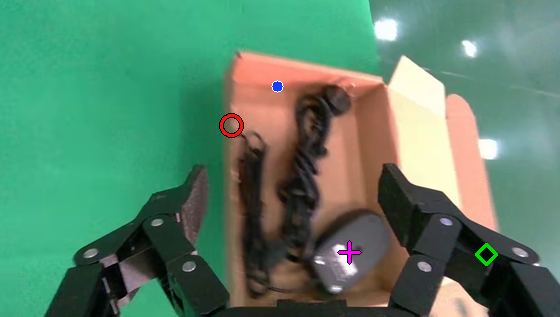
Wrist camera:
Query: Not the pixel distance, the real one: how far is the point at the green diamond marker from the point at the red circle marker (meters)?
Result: Around 0.217 m, point to point.
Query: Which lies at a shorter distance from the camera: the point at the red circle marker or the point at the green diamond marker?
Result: Pretty sure it's the point at the green diamond marker.
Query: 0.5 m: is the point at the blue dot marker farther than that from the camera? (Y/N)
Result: N
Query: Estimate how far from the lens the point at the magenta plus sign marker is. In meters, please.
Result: It's about 0.285 m away.
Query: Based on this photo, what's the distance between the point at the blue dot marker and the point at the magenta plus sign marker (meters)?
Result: 0.179 m
